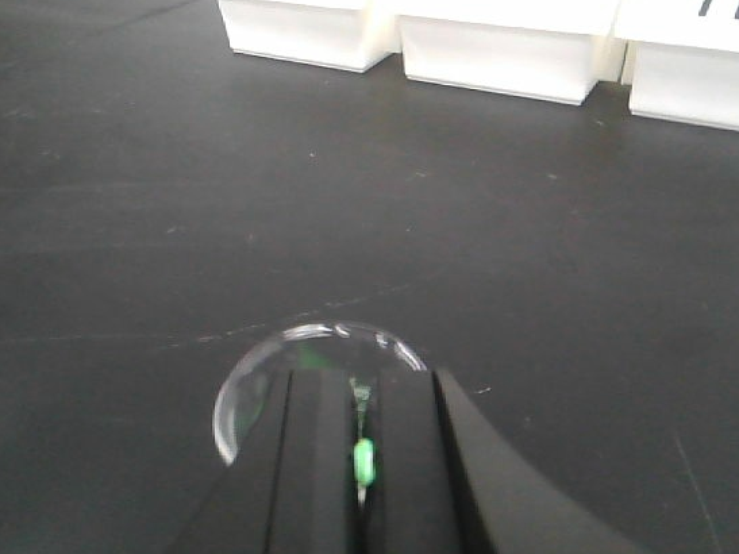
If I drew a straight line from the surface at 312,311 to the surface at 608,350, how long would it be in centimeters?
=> 12.2 centimetres
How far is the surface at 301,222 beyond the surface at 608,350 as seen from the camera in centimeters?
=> 5.7 centimetres
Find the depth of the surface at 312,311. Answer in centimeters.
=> 27.8 centimetres
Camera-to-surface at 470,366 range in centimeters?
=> 25.1 centimetres
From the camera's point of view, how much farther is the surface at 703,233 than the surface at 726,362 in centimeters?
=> 5.4 centimetres
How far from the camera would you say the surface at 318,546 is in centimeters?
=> 7.5 centimetres
